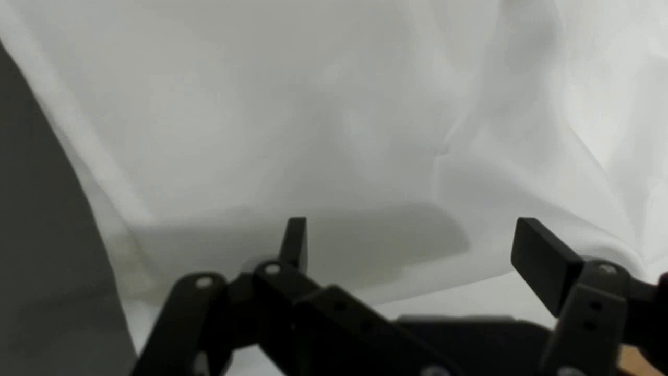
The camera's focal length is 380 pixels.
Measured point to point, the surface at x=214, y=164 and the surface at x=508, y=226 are 0.19 m apart.
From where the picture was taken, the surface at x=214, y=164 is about 0.20 m away.
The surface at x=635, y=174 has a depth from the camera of 0.32 m.
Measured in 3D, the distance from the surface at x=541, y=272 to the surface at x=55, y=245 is 0.20 m.
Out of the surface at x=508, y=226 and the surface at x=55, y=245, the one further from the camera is the surface at x=508, y=226.
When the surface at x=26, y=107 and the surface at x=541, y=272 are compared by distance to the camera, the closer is the surface at x=541, y=272.
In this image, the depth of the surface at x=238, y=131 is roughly 0.20 m.
